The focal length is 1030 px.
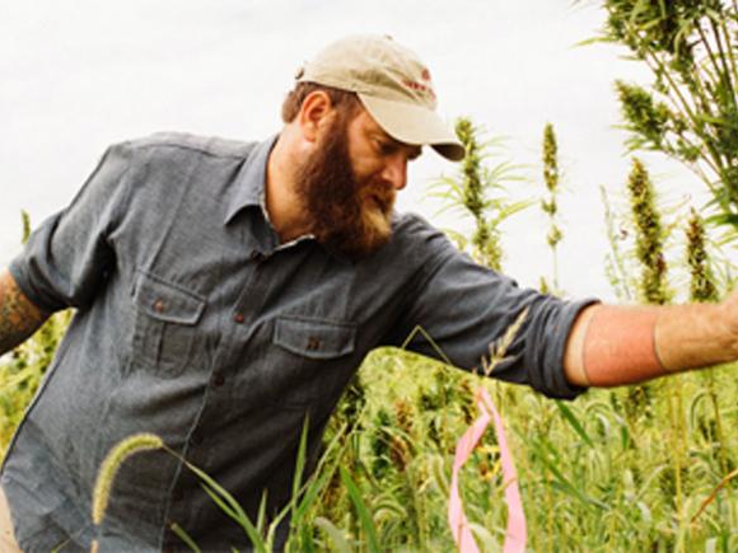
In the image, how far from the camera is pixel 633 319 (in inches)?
104

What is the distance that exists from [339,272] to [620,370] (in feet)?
2.85

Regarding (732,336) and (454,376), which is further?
(454,376)

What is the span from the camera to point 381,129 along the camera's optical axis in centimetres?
290

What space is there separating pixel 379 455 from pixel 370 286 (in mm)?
791

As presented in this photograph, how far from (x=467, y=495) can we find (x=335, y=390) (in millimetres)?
506

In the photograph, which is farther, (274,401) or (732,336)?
(274,401)

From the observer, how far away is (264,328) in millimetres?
2972

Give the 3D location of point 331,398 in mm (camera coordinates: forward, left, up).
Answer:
(3141, 115, -374)

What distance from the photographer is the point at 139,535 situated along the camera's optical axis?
3116 mm

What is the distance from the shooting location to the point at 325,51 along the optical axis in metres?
3.18

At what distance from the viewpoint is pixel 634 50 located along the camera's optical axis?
2.20m

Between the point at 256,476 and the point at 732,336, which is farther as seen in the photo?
the point at 256,476

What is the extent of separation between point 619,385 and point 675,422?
11.2 inches

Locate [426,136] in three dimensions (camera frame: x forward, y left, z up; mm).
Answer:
(2835, -160, 386)

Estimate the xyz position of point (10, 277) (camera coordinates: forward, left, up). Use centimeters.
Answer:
(341, 120, 0)

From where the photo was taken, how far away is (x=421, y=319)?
3.11 meters

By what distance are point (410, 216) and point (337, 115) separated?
40 cm

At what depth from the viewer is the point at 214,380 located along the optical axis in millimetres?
2964

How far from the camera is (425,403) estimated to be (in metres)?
3.42

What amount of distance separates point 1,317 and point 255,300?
3.25 feet
